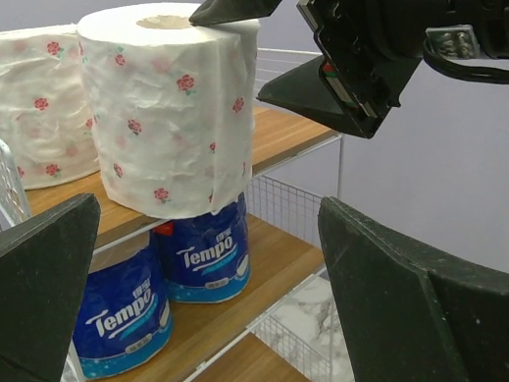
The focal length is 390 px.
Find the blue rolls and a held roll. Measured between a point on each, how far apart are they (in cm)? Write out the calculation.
Blue rolls: at (202, 257), depth ≈ 36.6 cm
Held roll: at (163, 115), depth ≈ 21.1 cm
Difference in the image plane ≈ 11.9 cm
Depth difference = 36.6 - 21.1 = 15.5 cm
Distance = sqrt(difference in the image plane^2 + depth difference^2) = sqrt(11.9^2 + 15.5^2) = 19.5 cm
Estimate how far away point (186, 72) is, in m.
0.199
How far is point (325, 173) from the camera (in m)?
0.710
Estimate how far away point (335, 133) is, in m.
0.379
